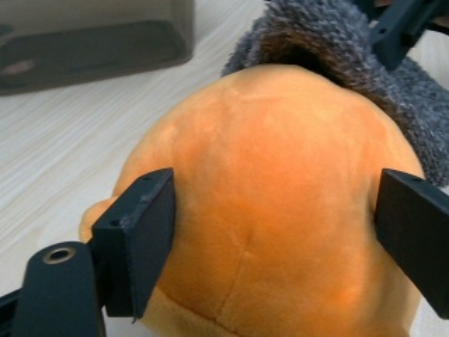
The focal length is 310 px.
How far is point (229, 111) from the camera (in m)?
0.095
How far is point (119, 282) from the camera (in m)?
0.065
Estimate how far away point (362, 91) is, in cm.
13.1
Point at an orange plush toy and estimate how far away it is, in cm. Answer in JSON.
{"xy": [279, 142], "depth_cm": 8.8}
